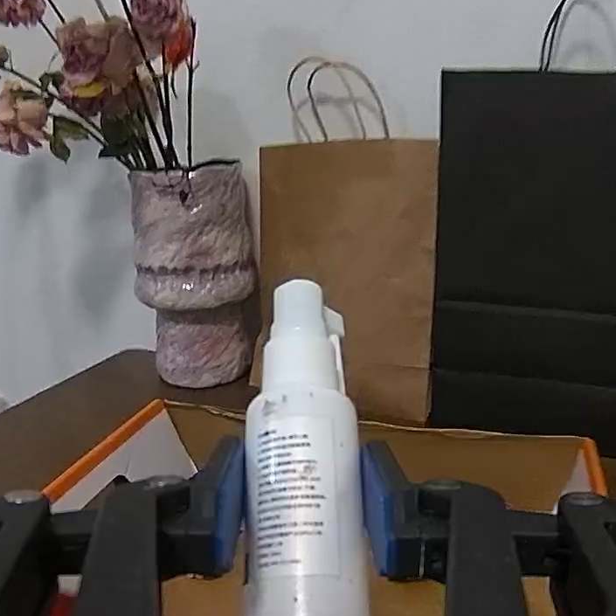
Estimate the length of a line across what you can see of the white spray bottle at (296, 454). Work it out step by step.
Actual size ~ 2.3 cm
Edges: (246, 454), (358, 454)
Size in the image = 358 - 246 = 112 px
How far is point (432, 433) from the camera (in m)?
0.44
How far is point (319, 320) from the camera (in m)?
0.16
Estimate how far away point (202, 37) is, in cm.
71.0
